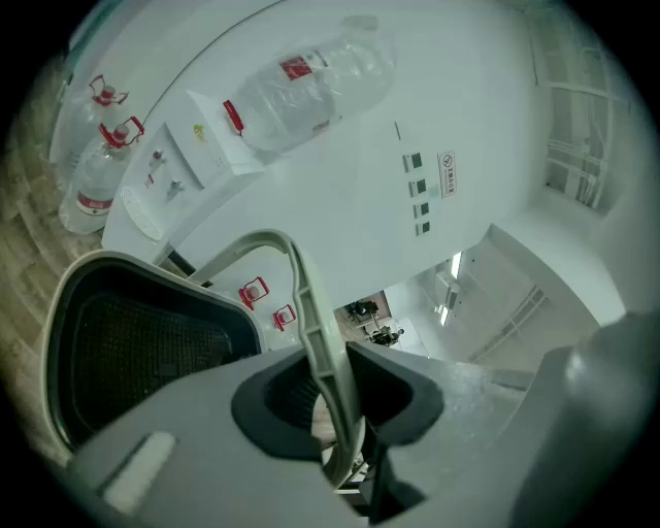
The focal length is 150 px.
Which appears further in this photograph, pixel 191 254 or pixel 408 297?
pixel 408 297

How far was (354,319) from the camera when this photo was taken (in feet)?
13.286

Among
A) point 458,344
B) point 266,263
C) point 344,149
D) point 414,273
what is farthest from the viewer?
point 458,344

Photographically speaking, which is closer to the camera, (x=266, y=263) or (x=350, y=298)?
(x=266, y=263)

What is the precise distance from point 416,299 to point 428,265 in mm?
3973

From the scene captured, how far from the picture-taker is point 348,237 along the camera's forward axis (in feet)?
2.599

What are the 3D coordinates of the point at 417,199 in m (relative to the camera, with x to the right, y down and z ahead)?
(0.431, -0.335, 0.700)

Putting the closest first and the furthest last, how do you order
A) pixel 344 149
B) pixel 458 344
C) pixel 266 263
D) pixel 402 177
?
pixel 344 149, pixel 402 177, pixel 266 263, pixel 458 344

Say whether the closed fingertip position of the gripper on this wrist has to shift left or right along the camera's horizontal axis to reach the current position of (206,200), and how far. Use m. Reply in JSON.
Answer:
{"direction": "left", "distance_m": 0.353}

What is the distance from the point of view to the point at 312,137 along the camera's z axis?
0.491 metres

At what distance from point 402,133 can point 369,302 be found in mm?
3679

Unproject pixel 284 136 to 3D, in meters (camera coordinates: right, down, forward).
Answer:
(-0.135, -0.362, 0.353)

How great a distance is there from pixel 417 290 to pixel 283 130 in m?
4.708

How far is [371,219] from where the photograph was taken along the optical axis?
744mm

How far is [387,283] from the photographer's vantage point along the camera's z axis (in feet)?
3.491

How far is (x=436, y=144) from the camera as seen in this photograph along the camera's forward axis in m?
0.531

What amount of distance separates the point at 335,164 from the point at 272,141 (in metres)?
0.279

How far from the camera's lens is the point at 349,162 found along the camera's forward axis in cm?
56.8

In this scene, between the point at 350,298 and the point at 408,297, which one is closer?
the point at 350,298

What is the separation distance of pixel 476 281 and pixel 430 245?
2986mm

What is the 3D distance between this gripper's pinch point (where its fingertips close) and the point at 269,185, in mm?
665

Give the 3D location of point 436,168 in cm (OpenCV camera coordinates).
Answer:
(51.1, -47.4, 60.5)

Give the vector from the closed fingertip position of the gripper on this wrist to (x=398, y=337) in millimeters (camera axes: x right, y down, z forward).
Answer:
(2041, 2200, 4240)

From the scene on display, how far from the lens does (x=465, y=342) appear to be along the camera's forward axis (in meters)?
3.513

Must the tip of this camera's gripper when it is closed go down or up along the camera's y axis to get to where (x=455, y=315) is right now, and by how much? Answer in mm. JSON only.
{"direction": "down", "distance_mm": 1427}

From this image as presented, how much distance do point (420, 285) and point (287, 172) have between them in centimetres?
443.9

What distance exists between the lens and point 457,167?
23.65 inches
